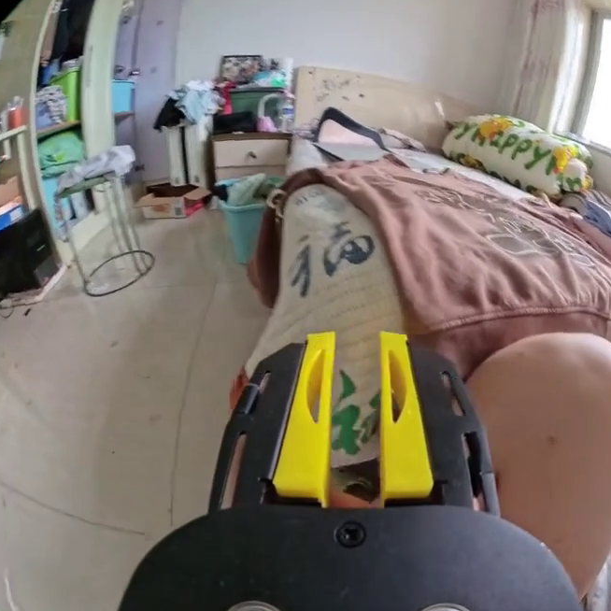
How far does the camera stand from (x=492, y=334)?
0.180 m

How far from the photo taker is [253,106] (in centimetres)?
165.9

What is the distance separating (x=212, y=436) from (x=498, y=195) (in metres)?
0.991

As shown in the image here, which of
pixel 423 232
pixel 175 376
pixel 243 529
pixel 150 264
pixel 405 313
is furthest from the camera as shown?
pixel 150 264

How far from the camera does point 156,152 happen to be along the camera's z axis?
1.990 m

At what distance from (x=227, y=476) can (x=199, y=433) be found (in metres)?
0.657

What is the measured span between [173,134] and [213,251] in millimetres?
1133

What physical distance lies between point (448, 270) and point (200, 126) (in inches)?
81.60

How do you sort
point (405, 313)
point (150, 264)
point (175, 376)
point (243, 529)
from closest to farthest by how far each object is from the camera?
point (243, 529), point (405, 313), point (175, 376), point (150, 264)

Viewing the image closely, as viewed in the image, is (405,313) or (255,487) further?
(405,313)

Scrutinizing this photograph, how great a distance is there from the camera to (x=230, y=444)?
0.239ft

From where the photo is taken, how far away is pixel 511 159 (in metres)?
1.224

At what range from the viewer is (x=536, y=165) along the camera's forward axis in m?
1.071

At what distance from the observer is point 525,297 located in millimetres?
199

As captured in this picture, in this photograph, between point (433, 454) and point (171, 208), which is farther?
point (171, 208)

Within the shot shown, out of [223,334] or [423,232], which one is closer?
[423,232]

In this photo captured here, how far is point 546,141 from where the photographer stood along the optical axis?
99.6cm

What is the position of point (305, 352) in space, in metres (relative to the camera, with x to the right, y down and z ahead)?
(0.000, 0.019, 0.107)

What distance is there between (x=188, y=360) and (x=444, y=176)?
0.986 m

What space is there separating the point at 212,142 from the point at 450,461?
221.9 cm

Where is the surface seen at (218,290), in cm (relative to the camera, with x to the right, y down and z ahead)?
(-36.2, -6.6, 107.0)

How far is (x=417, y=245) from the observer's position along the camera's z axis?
0.234 metres

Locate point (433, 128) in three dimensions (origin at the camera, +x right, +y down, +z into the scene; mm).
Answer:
(1127, -1730, 1985)
